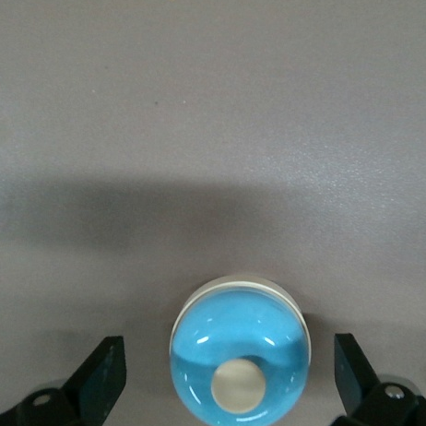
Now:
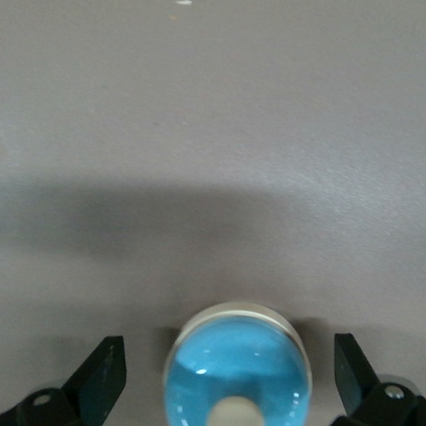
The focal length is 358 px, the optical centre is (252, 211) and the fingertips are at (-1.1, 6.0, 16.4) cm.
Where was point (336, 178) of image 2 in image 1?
[335, 172]
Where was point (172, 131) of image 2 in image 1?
[172, 109]
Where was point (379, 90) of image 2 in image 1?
[378, 83]
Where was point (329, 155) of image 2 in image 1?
[329, 149]
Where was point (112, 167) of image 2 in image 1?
[113, 147]
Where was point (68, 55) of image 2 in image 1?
[69, 37]
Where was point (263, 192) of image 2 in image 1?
[262, 186]
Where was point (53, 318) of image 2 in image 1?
[57, 312]
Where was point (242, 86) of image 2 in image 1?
[240, 66]
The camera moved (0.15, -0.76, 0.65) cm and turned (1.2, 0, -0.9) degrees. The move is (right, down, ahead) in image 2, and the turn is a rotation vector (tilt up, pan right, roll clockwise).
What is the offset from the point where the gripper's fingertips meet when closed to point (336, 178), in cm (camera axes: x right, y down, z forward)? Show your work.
In image 1: (335, 172)
Lens distortion: small
With the camera's turn undone = (335, 172) rotated by (-1.2, 0, 0.9) degrees = (335, 181)
Disparity in y = 181 - 178 = 3 px, too small to triangulate
Depth by eye: about 16.2 cm
Right of the camera = (x - centre x) * depth / focal length = (336 - 252) * 16.2 / 358 = 3.8 cm
Down from the camera = (y - centre y) * depth / focal length = (178 - 211) * 16.2 / 358 = -1.5 cm
From the fingertips = (right, down, depth) - fingertips = (3.8, -1.5, 16.2) - (-1.1, 6.0, 16.4) = (4.9, -7.5, -0.2) cm
Between the fingers? no
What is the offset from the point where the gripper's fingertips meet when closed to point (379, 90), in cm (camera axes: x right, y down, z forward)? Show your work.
In image 1: (378, 83)
Lens distortion: too large to triangulate
Depth by eye: about 16.1 cm
Right of the camera = (x - centre x) * depth / focal length = (379 - 252) * 16.1 / 358 = 5.7 cm
Down from the camera = (y - centre y) * depth / focal length = (90 - 211) * 16.1 / 358 = -5.4 cm
From the fingertips = (right, down, depth) - fingertips = (5.7, -5.4, 16.1) - (-1.1, 6.0, 16.4) = (6.8, -11.4, -0.3) cm
Between the fingers? no
